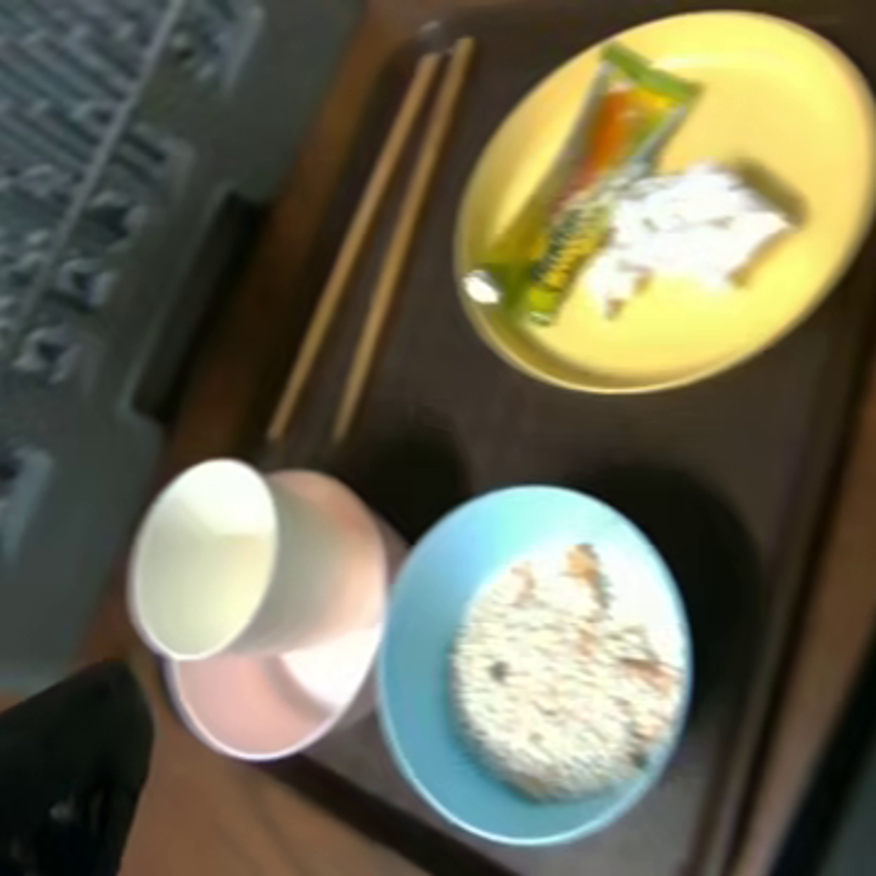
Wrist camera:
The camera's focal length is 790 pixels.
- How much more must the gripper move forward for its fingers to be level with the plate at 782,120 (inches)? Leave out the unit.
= 11.2
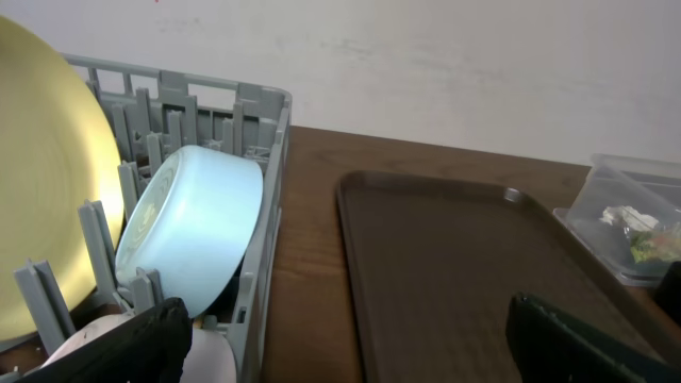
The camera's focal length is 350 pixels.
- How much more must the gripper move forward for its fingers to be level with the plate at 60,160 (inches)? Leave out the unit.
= 6.4
